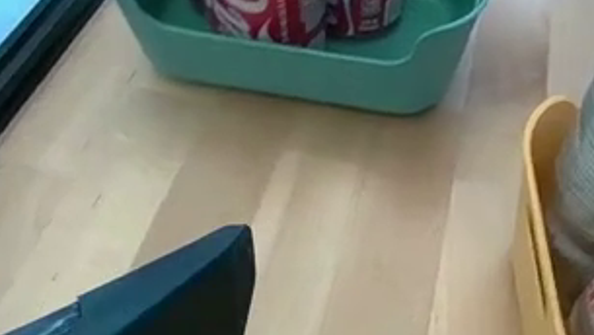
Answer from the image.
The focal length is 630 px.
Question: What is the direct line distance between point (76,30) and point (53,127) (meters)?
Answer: 0.079 m

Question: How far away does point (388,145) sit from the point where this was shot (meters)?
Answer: 0.349 m

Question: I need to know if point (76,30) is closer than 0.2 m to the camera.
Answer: nope

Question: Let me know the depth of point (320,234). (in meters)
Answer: 0.317 m

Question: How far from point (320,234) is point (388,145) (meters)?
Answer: 0.068 m

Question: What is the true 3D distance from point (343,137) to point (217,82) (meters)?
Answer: 0.080 m

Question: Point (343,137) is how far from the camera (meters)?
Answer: 0.354 m

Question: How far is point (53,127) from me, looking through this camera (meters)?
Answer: 0.366 m

